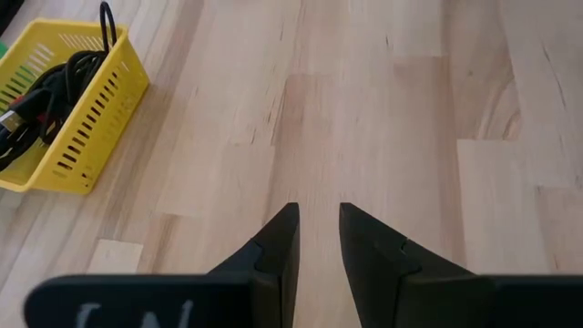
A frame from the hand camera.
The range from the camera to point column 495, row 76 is 0.236 m.
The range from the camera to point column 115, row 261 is 0.227 m.
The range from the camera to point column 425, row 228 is 0.200 m.
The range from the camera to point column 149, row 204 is 0.242 m.
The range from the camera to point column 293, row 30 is 0.292 m.
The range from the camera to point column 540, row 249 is 0.184 m.
